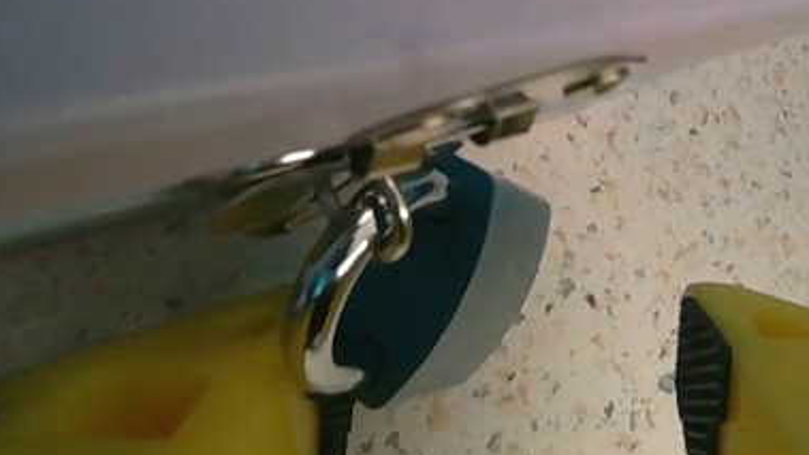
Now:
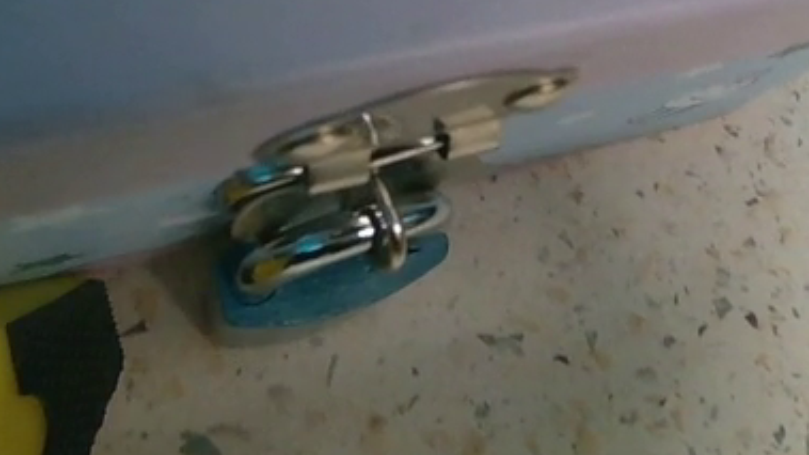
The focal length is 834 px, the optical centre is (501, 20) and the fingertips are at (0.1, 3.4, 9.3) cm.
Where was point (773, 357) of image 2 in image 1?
[607, 337]
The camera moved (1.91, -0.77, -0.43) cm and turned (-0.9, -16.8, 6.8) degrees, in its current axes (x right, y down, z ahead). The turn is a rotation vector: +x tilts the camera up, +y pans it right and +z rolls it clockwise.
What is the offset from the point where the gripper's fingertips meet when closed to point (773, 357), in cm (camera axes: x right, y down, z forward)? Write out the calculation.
Same point in image 1: (607, 337)
Lens distortion: small
With the camera's turn undone = (607, 337) rotated by (0.9, 16.8, -6.8) degrees = (912, 319)
Shift in x = 912 − 773 = 139 px
Pixels from centre = 912 − 501 = 411 px
Depth = (focal length × move right − pixels from centre × move ahead) ÷ shift = (834 × 1.91 − 411 × (-0.43)) ÷ 139 = (1592.94 − (-176.73)) ÷ 139 = 1769.67 ÷ 139 = 12.7 cm
Right of the camera = (x − centre x) × depth ÷ focal length = (773 − 501) × 12.7 ÷ 834 = 4.1 cm
Down from the camera = (y − centre y) × depth ÷ focal length = (357 − 20) × 12.7 ÷ 834 = 5.1 cm
Offset = (right, down, depth) − fingertips = (4.1, 5.1, 12.7) − (0.1, 3.4, 9.3) = (4.0, 1.7, 3.4) cm
If I closed now, would that point be between the fingertips? no
